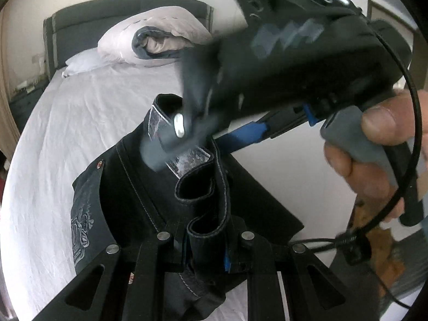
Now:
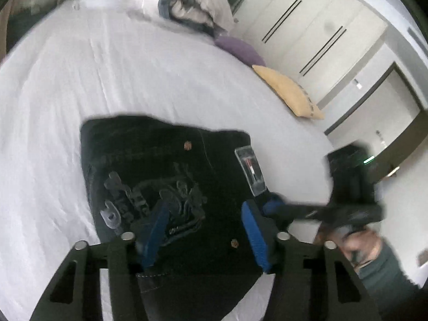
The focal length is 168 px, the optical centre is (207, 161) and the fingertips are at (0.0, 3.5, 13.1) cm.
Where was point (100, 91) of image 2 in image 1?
[100, 141]
